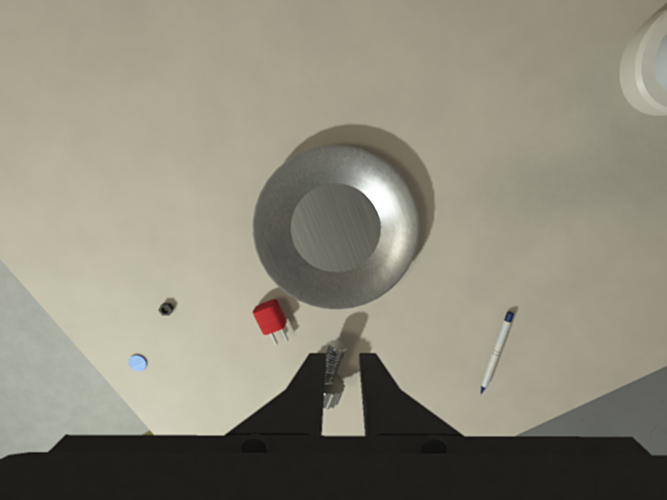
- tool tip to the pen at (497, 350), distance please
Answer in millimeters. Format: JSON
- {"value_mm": 328}
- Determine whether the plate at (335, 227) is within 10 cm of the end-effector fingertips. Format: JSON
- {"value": false}
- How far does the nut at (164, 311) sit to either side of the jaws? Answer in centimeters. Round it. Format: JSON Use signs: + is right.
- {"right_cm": -19}
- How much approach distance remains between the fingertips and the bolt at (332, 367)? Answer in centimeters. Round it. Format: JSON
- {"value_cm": 22}
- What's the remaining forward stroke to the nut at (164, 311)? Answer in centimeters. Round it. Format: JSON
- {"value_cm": 25}
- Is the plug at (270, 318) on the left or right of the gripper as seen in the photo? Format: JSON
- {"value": "left"}
